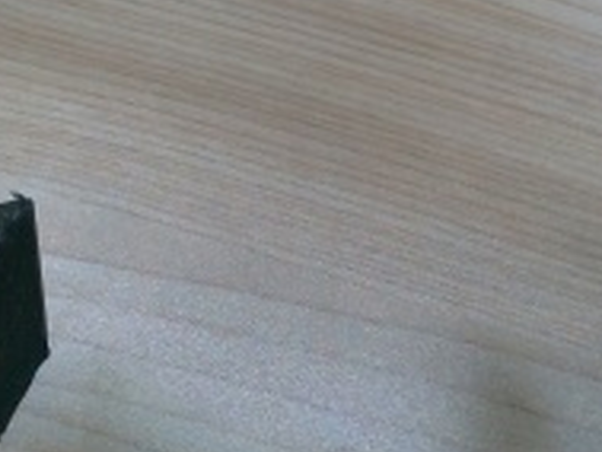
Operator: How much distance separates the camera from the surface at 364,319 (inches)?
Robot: That's 4.9in.
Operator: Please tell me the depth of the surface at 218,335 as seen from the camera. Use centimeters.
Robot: 12.2cm or so.
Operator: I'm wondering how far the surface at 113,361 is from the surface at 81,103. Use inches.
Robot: My estimate is 2.1in.
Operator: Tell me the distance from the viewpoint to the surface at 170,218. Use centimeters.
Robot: Approximately 13.0cm.
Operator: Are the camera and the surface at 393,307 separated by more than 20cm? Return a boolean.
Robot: False
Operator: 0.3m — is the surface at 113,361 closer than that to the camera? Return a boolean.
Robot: True
